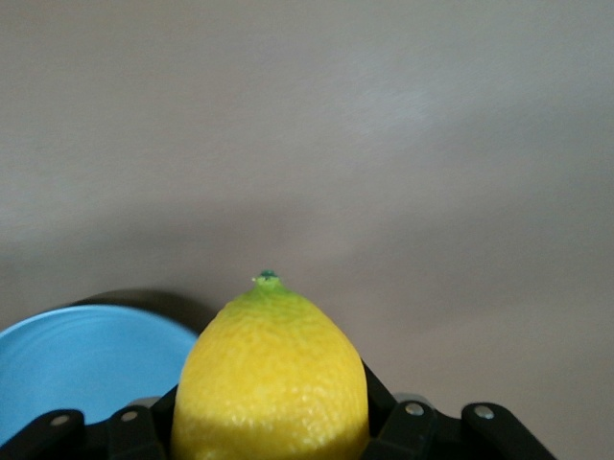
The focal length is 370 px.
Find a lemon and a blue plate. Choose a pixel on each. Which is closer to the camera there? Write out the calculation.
Lemon: pixel (271, 388), depth ≈ 8.9 cm
Blue plate: pixel (88, 358), depth ≈ 24.4 cm
Compare the depths: 8.9 < 24.4
Answer: lemon
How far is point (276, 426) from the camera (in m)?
0.085
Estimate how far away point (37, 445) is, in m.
0.094
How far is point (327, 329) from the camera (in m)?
0.108
